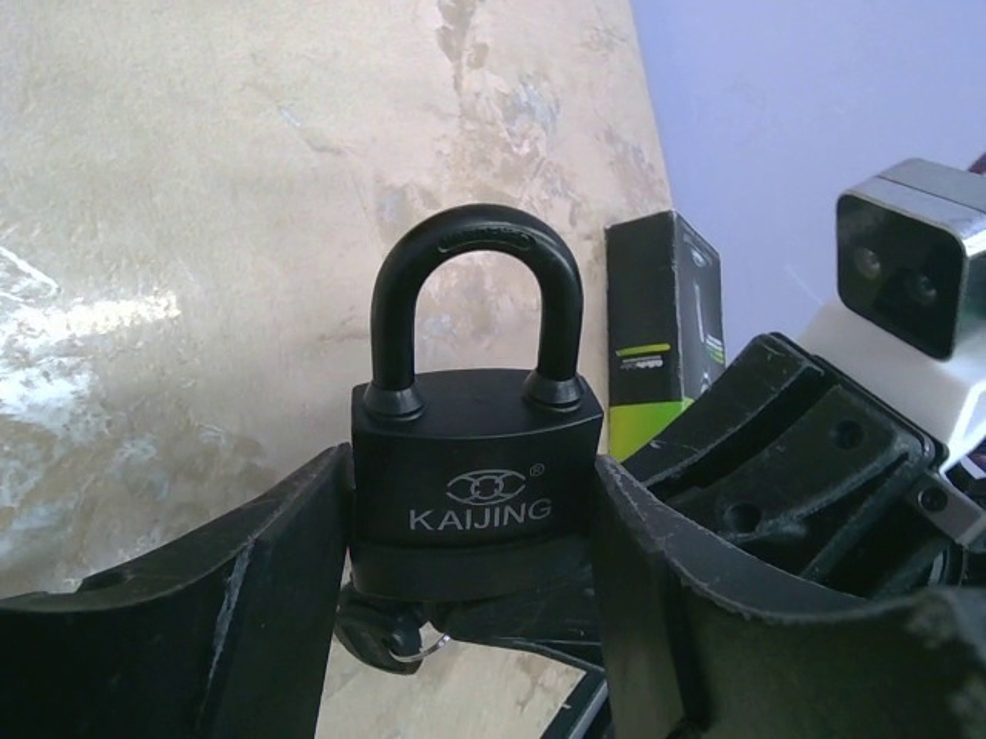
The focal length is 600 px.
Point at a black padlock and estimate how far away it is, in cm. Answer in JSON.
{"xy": [473, 461], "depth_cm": 12.3}
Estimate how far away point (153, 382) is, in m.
0.19
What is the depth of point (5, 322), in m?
0.16
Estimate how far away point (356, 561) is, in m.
0.13
